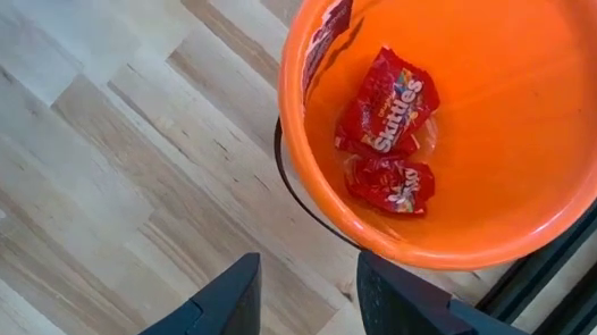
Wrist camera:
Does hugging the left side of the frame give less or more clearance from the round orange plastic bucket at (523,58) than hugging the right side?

more

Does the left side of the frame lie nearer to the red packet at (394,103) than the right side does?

no

